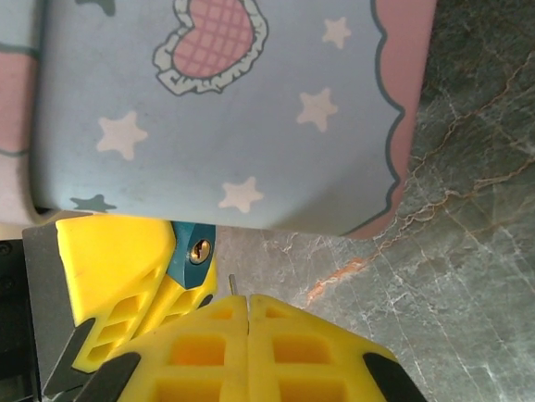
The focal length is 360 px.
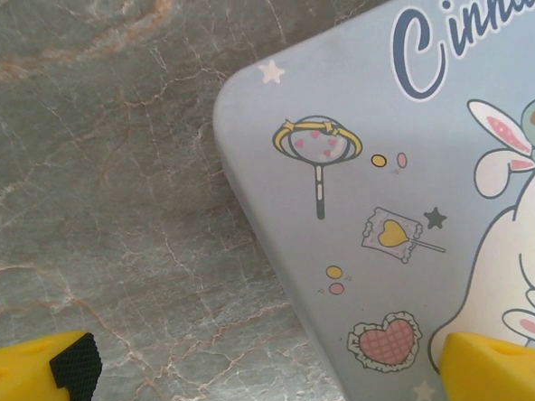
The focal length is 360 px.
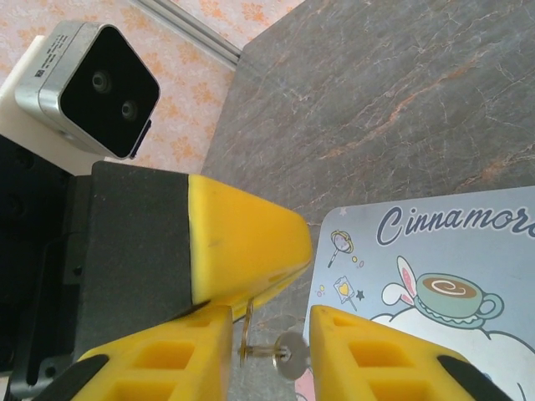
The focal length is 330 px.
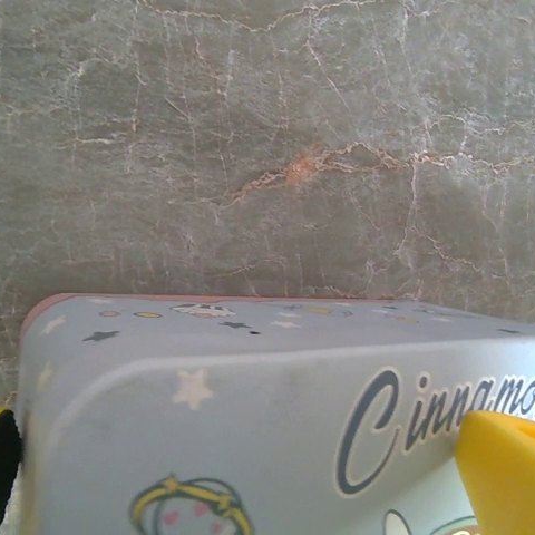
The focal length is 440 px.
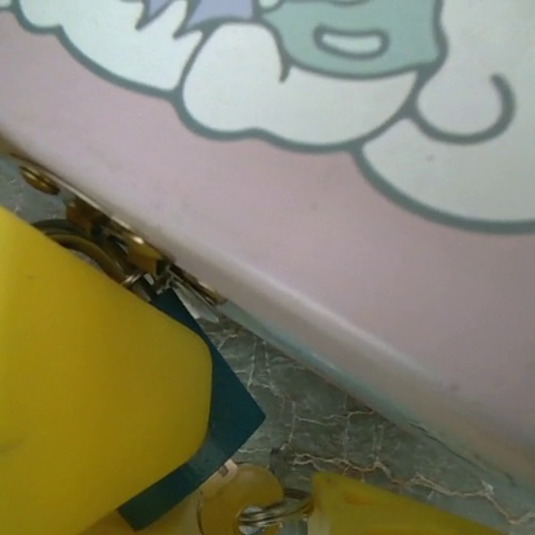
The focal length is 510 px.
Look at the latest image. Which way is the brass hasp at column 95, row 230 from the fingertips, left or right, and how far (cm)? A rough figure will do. Estimate: 2 centimetres left.
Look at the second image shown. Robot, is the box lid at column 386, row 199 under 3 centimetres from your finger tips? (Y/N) N
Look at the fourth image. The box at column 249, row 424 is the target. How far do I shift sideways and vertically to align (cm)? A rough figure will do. Move 0 centimetres right and 2 centimetres up.
